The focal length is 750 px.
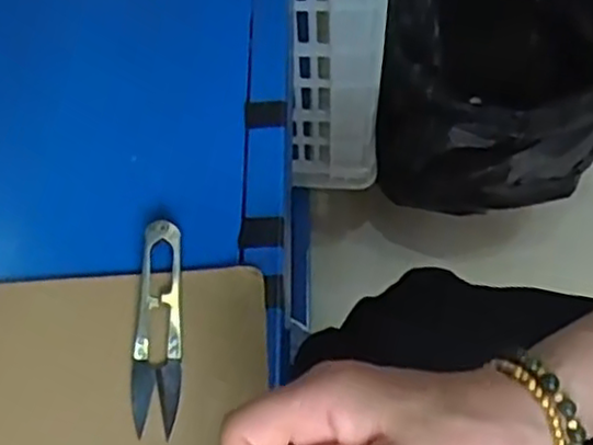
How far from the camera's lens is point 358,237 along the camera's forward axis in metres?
1.072

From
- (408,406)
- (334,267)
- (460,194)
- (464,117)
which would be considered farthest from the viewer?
(334,267)

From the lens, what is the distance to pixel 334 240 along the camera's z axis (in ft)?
3.538

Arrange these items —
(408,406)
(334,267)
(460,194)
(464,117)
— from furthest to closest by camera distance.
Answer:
(334,267), (460,194), (464,117), (408,406)

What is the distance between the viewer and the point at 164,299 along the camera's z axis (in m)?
0.363

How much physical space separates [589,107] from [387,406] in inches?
25.73

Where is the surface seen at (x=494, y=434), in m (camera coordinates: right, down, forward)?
(0.068, 0.073, 0.257)

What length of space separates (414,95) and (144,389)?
565 mm

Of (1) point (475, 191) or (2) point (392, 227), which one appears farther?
(2) point (392, 227)

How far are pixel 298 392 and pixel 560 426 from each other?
94 millimetres

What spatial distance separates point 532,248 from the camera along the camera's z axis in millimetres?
1152

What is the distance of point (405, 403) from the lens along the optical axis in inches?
10.30

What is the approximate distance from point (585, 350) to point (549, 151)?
63.1 centimetres

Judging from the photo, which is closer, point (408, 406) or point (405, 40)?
point (408, 406)

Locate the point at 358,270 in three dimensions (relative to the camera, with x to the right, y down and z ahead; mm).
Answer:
(88, 67, 1050)

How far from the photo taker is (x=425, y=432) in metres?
0.254

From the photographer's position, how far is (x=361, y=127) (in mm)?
871

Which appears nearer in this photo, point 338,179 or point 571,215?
point 338,179

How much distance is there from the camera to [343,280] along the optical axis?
103.4 cm

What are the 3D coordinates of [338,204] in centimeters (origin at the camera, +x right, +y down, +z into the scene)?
(6.2, -2.7, 111.2)

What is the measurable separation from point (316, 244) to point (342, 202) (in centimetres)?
7.5

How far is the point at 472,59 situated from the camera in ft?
3.281

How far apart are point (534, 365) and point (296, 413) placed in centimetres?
8.9
